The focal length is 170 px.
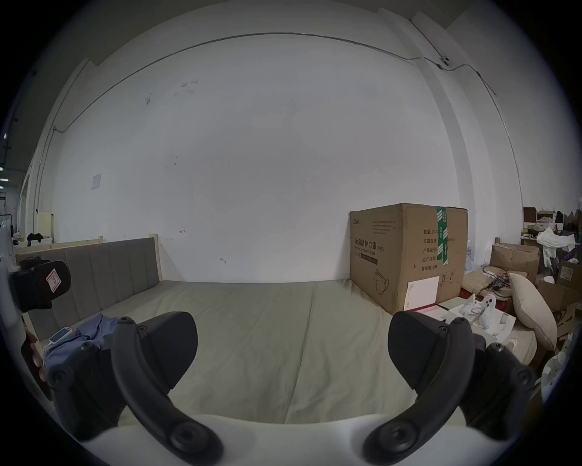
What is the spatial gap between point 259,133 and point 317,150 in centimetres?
46.6

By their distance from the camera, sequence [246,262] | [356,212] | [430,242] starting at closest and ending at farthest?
[430,242] → [356,212] → [246,262]

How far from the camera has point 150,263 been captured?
3.295 ft

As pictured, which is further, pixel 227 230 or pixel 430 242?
pixel 227 230

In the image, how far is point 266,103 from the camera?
44.86 inches

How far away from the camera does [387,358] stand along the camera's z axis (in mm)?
380

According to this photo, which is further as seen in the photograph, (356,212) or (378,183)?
(378,183)

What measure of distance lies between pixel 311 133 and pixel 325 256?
941 mm

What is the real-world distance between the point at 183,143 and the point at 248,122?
0.56 meters

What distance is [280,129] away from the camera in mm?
1160

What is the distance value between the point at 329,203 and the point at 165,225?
4.241 ft

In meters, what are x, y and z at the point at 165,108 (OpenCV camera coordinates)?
(-1.218, -1.213, 1.073)

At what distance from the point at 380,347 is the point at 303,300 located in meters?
0.50

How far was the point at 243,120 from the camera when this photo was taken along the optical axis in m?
1.14

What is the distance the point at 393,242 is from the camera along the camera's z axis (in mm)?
685

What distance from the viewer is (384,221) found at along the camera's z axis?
76.1 cm

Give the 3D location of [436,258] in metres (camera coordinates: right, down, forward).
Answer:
(0.692, 0.120, 0.617)

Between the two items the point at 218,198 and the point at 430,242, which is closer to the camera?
the point at 430,242

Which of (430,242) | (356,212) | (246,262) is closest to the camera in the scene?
(430,242)

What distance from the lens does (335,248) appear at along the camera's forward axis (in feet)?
4.03

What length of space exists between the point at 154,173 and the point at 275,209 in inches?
43.86

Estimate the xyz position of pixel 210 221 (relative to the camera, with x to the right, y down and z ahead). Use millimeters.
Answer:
(-587, -89, 1163)

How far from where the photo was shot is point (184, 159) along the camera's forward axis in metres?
1.12
